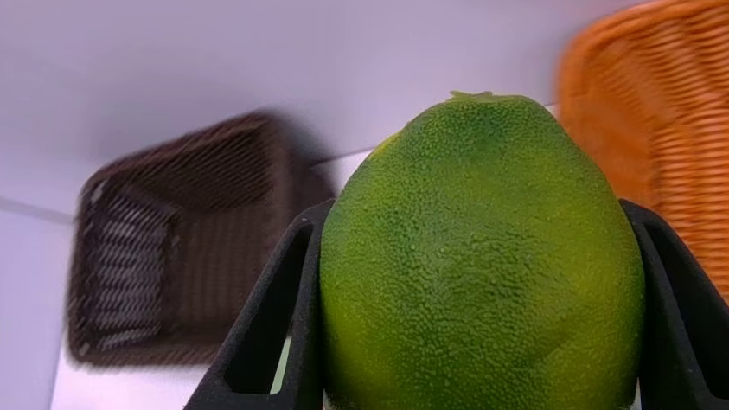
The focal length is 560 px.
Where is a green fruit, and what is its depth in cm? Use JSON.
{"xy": [482, 282], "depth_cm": 8.4}
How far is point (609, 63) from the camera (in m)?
0.331
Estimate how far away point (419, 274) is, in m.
0.086
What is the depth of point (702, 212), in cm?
34.3
